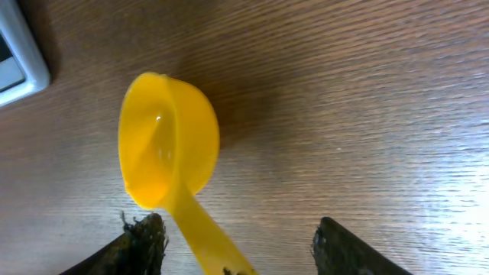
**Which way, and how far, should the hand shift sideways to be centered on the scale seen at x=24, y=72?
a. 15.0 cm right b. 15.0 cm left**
b

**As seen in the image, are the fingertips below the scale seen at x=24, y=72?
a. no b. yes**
b

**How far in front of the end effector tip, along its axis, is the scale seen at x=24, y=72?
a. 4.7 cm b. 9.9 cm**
b

